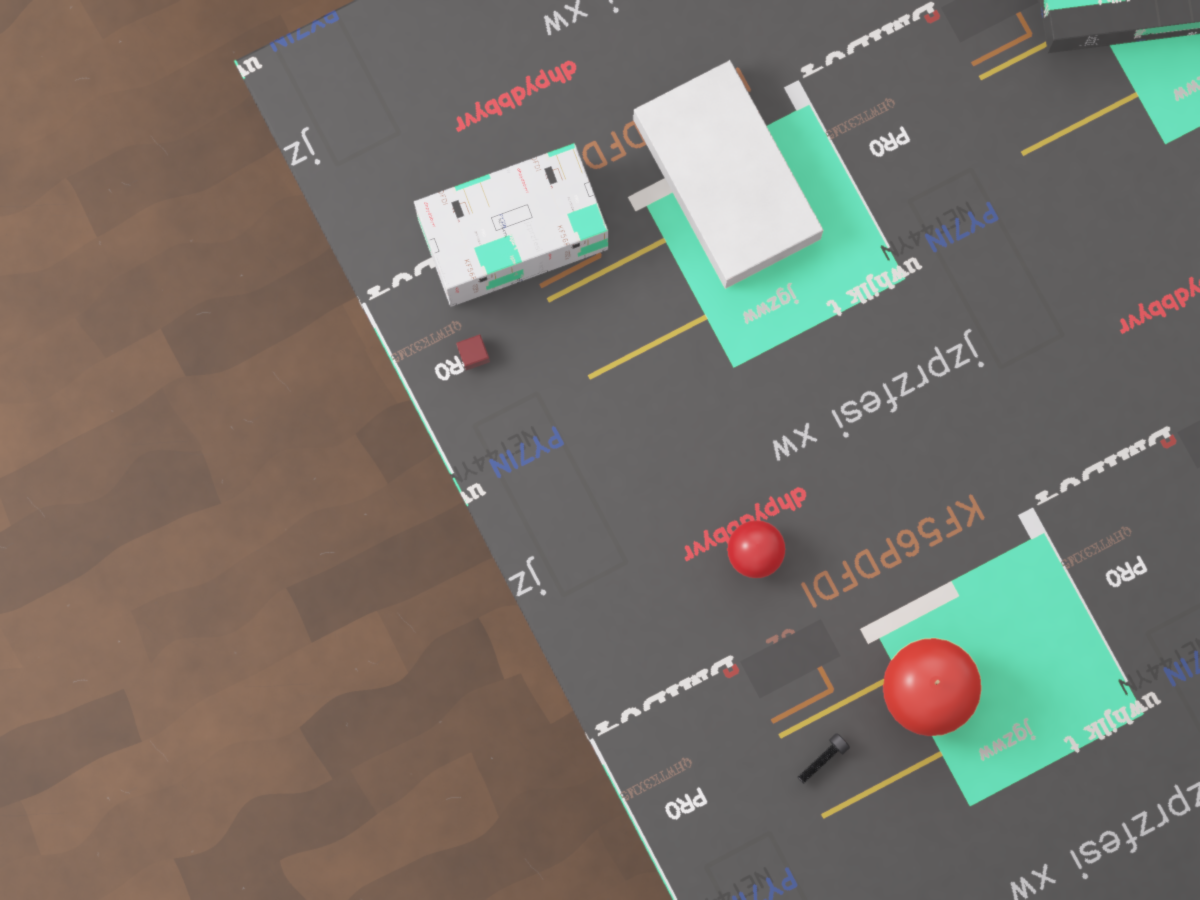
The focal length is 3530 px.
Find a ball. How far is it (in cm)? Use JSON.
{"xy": [756, 549], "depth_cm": 260.1}
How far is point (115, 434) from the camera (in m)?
3.295
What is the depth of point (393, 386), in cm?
330.1
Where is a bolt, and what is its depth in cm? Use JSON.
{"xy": [826, 756], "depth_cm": 261.0}
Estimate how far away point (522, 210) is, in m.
2.615
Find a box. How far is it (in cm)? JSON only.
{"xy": [512, 225], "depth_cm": 261.3}
